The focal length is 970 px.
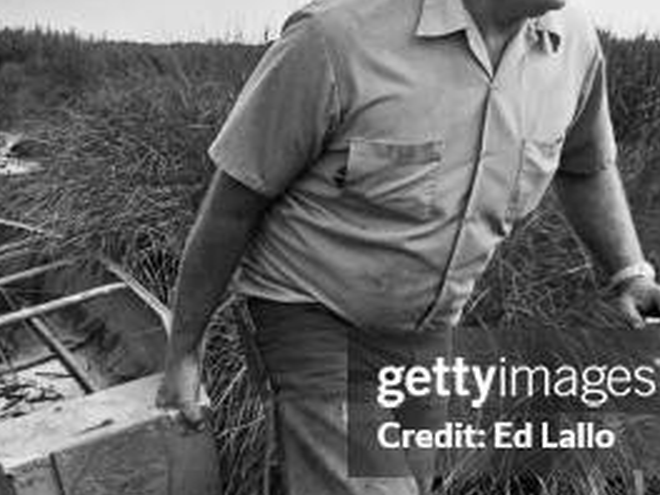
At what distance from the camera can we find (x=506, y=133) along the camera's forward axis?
2.15 m

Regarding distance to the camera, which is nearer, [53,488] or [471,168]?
[471,168]

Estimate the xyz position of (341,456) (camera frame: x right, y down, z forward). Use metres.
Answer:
(0.02, 0.47, 2.20)

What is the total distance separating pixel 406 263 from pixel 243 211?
37cm

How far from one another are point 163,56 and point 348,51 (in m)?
5.85

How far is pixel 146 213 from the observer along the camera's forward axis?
15.1ft

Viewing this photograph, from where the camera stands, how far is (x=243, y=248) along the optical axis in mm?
2155

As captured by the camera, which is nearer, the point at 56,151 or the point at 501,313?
the point at 501,313

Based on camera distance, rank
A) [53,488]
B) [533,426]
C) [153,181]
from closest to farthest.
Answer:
[53,488] → [533,426] → [153,181]

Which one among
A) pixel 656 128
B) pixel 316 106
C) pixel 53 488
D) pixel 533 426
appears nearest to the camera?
pixel 316 106

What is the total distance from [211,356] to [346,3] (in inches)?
81.5

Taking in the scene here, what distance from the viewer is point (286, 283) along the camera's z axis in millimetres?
2202

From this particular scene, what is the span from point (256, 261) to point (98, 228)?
257cm

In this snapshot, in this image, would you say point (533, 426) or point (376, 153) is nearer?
point (376, 153)

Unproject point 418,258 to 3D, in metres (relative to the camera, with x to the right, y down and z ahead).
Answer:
(0.19, 0.02, 2.15)

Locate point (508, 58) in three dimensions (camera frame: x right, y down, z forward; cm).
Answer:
(37, -40, 213)

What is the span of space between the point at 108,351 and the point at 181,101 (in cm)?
192

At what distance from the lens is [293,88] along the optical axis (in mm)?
1952

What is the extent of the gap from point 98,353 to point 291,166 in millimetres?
2691

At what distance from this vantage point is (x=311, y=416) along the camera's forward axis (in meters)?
2.22

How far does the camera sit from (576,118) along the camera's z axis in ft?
8.27

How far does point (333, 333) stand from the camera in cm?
222

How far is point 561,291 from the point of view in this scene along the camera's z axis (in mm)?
3748
